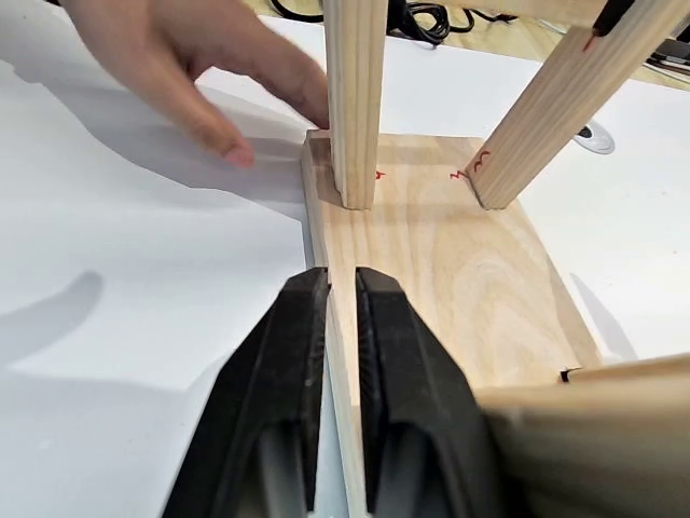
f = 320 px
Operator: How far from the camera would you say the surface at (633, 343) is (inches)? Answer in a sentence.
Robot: Judging by eye, the surface at (633, 343) is 8.6 in from the camera.
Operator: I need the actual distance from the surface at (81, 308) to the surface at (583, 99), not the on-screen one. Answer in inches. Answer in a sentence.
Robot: The Euclidean distance from the surface at (81, 308) to the surface at (583, 99) measures 10.3 in.
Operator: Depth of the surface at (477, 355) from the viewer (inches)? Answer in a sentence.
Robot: The depth at the surface at (477, 355) is 6.0 in.
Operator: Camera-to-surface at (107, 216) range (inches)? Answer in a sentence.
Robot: Relative to the camera, the surface at (107, 216) sits at a depth of 7.2 in.
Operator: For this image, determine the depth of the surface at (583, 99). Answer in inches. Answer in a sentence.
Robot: The distance from the camera to the surface at (583, 99) comes out to 6.2 in.
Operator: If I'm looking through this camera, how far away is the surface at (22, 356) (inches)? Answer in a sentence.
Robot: The surface at (22, 356) sits 5.6 in from the camera.
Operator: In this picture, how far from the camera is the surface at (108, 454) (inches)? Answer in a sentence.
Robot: The camera is separated from the surface at (108, 454) by 5.2 in.
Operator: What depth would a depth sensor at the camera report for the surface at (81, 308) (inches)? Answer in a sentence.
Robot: From the viewpoint of this photo, the surface at (81, 308) is 6.2 in away.
